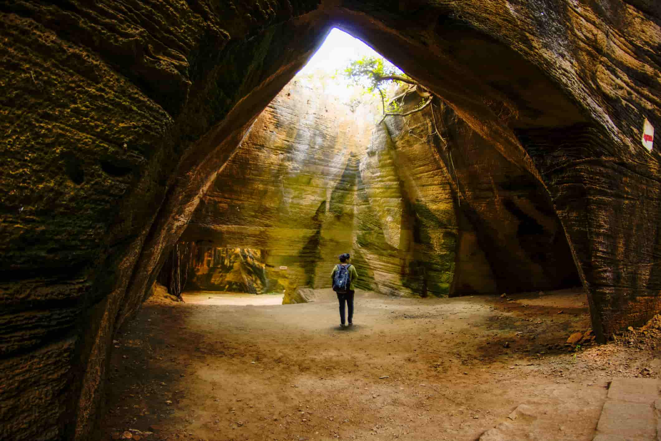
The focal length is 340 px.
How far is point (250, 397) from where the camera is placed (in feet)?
12.1

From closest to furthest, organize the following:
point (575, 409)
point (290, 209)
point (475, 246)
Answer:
point (575, 409) < point (475, 246) < point (290, 209)

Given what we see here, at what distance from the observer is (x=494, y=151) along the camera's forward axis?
804 centimetres

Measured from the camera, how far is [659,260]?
478 centimetres

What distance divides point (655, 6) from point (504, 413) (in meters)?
6.40

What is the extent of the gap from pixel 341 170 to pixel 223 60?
10768mm

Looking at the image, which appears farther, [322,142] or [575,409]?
[322,142]

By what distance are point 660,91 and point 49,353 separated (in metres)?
7.42

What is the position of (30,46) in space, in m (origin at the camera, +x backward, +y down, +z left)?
(-1.38, -0.70, 1.21)

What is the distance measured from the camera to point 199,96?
257 cm

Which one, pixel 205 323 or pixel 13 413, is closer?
pixel 13 413

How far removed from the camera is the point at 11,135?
1352mm

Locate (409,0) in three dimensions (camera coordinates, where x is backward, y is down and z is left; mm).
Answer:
(-3293, -2112, -759)

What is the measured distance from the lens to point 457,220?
977 cm

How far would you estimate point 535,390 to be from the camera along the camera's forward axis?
11.5 feet

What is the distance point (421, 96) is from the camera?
8930 mm

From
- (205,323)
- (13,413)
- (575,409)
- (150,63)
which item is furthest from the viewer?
(205,323)

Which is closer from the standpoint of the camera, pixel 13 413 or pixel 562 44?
pixel 13 413

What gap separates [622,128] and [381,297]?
802cm

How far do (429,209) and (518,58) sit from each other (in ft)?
22.8

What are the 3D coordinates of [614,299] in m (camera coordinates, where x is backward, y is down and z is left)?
(-4.36, 1.01, -3.62)

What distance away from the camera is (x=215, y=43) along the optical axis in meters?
2.02

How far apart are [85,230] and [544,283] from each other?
10069mm
